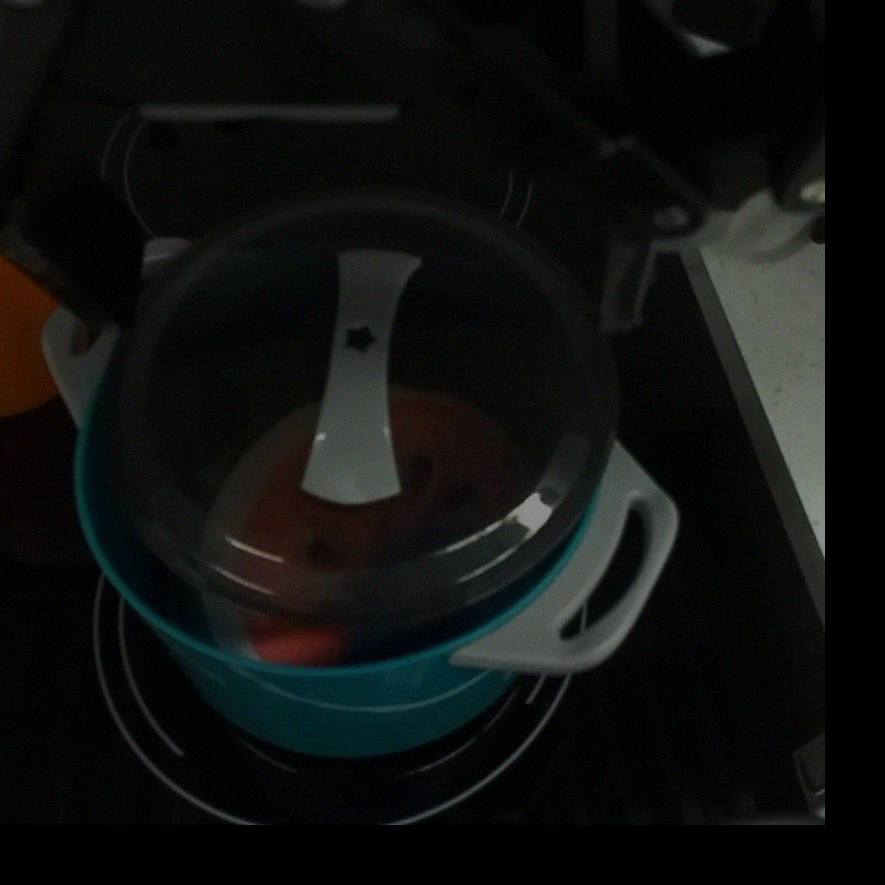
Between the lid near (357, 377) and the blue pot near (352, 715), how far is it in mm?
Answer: 70 millimeters
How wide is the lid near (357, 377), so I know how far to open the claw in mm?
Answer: 102 millimeters
